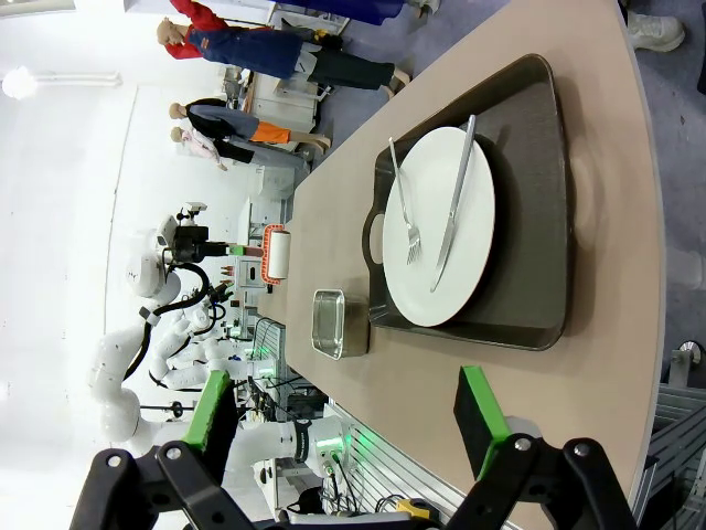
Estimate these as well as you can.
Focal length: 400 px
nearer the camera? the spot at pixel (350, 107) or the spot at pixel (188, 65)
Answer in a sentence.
Comparing how far the spot at pixel (350, 107) and the spot at pixel (188, 65) are from the camera, the nearer is the spot at pixel (350, 107).

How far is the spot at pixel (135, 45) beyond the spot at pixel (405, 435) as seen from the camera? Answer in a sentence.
Along the viewing axis, the spot at pixel (135, 45) lies beyond the spot at pixel (405, 435) by 360 cm.

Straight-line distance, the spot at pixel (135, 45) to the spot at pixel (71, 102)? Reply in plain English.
Straight-line distance, the spot at pixel (135, 45) to the spot at pixel (71, 102): 136 cm.

